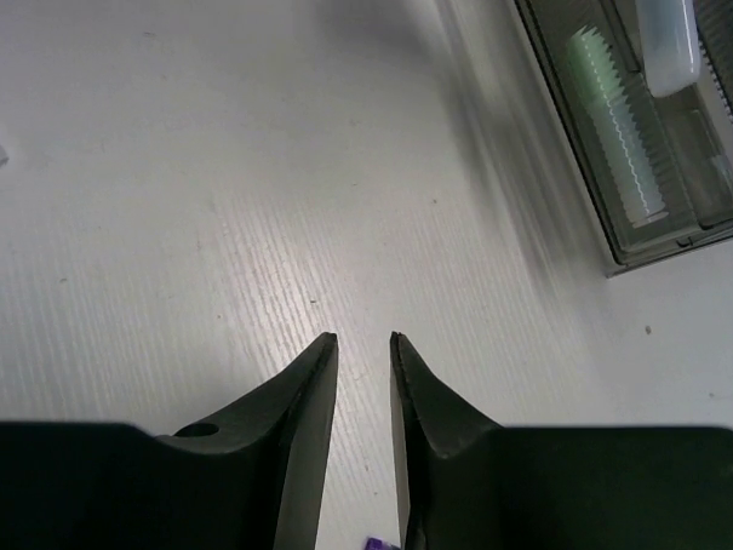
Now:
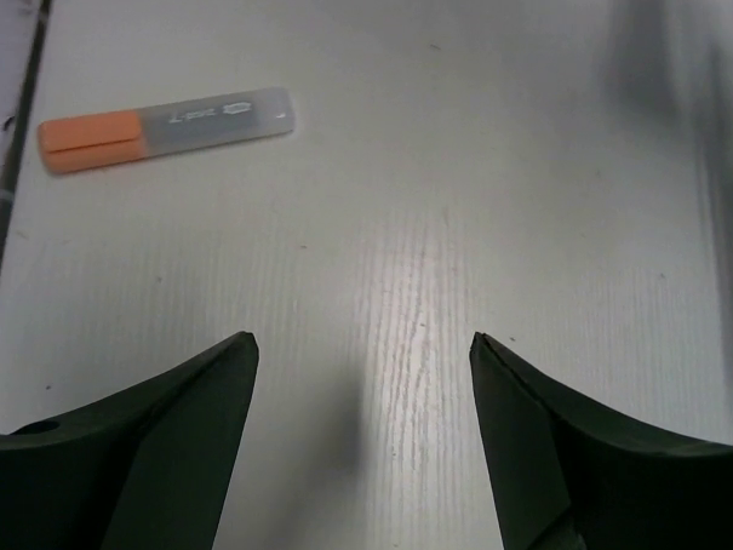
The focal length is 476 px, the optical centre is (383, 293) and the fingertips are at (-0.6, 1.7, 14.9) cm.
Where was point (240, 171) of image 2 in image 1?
out of view
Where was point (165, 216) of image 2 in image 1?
out of view
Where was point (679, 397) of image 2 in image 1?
[476, 302]
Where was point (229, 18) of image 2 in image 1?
out of view
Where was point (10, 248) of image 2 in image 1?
out of view
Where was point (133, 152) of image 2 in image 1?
out of view
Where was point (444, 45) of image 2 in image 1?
[157, 30]
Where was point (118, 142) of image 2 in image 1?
out of view
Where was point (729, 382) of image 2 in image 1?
[532, 274]
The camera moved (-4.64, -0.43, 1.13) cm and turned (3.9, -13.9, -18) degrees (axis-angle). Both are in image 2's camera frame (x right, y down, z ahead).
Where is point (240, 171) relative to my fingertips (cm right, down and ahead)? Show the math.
Same point in image 1: out of view, so can't triangulate
Depth by eye ≈ 23.9 cm
Right of the camera = (x - centre x) · depth / focal length = (240 - 383) · 23.9 / 476 = -7.2 cm
Down from the camera = (y - centre y) · depth / focal length = (171 - 293) · 23.9 / 476 = -6.1 cm
From the fingertips = (right, down, depth) - fingertips = (-7.2, -6.1, 23.9) - (-0.6, 1.7, 14.9) = (-6.6, -7.8, 9.0) cm
Would the fingertips close on that exact spot? no
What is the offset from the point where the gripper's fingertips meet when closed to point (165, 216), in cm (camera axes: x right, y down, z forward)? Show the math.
Same point in image 1: out of view, so can't triangulate
Depth by eye ≈ 22.8 cm
Right of the camera = (x - centre x) · depth / focal length = (165 - 383) · 22.8 / 476 = -10.4 cm
Down from the camera = (y - centre y) · depth / focal length = (216 - 293) · 22.8 / 476 = -3.7 cm
From the fingertips = (right, down, depth) - fingertips = (-10.4, -3.7, 22.8) - (-0.6, 1.7, 14.9) = (-9.8, -5.4, 7.9) cm
Would the fingertips close on that exact spot? no
